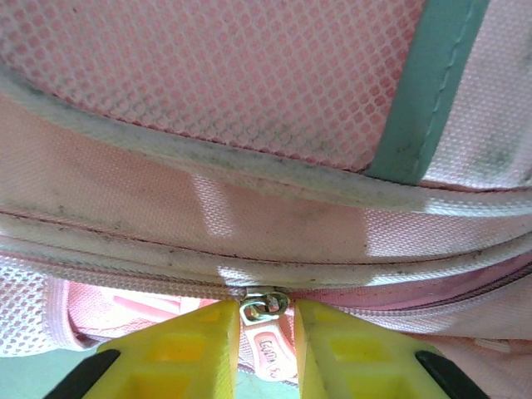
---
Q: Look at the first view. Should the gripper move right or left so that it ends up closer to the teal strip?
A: right
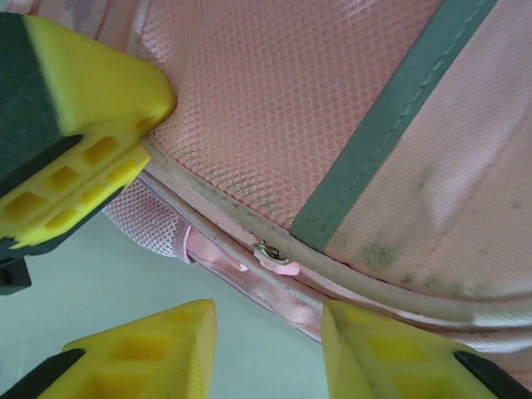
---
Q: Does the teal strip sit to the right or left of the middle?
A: right
